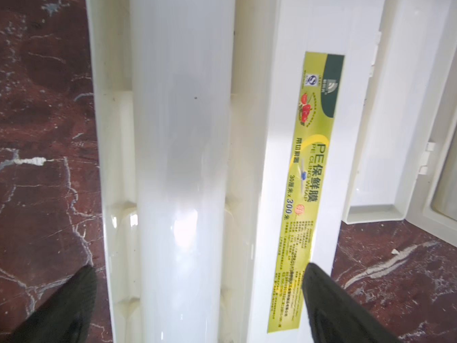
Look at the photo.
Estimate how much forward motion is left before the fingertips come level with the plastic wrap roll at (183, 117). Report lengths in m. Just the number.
0.044
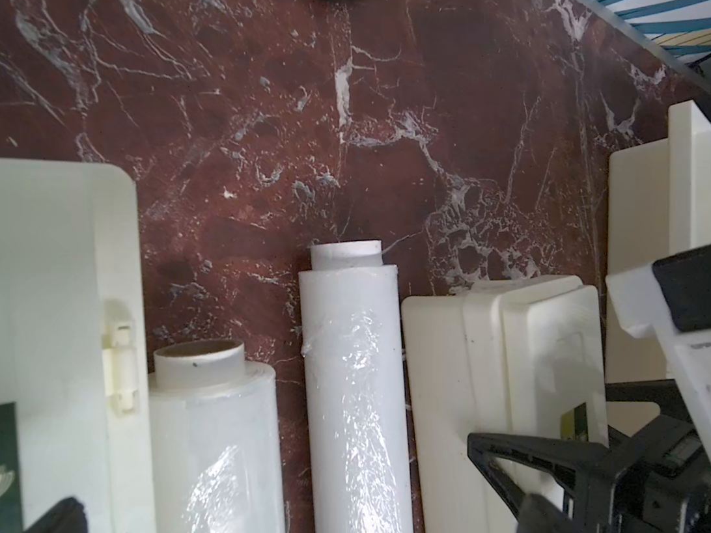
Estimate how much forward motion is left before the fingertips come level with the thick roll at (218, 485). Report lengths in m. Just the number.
0.055
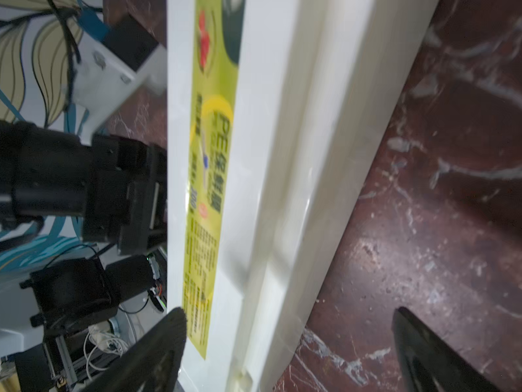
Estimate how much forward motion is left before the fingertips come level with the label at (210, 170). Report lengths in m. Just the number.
0.032
